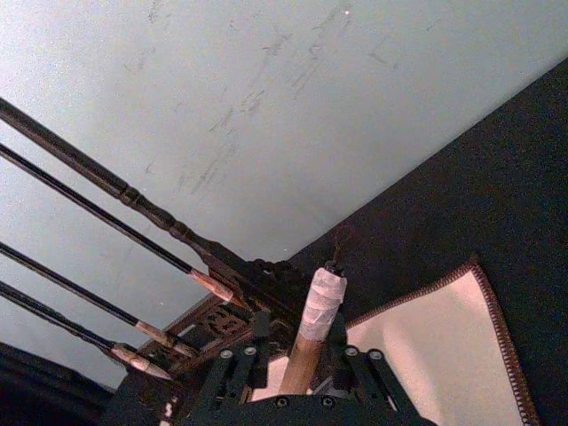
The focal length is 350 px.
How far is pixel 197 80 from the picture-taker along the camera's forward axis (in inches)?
13.70

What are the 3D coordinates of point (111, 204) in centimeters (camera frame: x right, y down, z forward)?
(-23.9, -1.2, 48.7)

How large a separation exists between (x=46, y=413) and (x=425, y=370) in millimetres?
1059

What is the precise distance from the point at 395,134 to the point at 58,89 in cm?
36.7

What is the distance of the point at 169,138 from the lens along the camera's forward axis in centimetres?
39.8

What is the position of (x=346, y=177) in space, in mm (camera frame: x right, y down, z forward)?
(72, -41, 391)

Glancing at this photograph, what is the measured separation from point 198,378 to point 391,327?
292 mm

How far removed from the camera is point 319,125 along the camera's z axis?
0.36m

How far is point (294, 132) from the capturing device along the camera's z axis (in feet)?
1.20

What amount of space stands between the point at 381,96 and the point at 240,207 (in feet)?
0.71

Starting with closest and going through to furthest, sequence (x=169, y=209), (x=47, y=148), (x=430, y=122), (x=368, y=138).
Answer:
(x=47, y=148), (x=430, y=122), (x=368, y=138), (x=169, y=209)

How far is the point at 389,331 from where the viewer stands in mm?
255

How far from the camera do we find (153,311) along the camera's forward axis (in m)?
0.66

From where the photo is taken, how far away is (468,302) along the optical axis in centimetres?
21.6

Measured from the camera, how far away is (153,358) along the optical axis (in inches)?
15.91

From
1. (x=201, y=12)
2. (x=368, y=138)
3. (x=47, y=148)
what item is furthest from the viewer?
(x=368, y=138)

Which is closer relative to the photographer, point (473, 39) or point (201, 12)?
point (473, 39)

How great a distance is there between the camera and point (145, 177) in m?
0.44

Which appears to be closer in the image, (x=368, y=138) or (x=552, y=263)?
(x=552, y=263)

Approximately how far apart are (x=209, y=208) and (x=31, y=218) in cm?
30.8

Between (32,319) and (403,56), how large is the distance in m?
0.90

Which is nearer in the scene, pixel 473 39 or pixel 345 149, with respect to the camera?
pixel 473 39

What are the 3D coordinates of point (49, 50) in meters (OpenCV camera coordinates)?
(-0.238, -0.167, 0.354)
